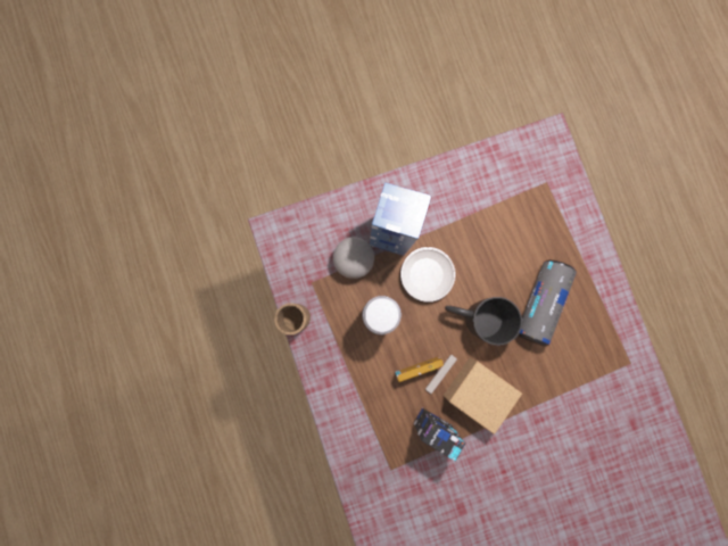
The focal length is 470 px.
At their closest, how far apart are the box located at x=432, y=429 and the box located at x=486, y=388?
0.03m.

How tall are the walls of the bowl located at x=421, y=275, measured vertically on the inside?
0.02m.

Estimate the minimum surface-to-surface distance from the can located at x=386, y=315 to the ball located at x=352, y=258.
0.04m.

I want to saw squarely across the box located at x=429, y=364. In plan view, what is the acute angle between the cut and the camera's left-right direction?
67°.

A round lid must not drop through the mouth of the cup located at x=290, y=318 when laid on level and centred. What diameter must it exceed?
0.04m.

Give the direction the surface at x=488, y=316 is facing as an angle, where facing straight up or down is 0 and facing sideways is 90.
0°.

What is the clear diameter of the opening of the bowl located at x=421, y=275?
0.08m.

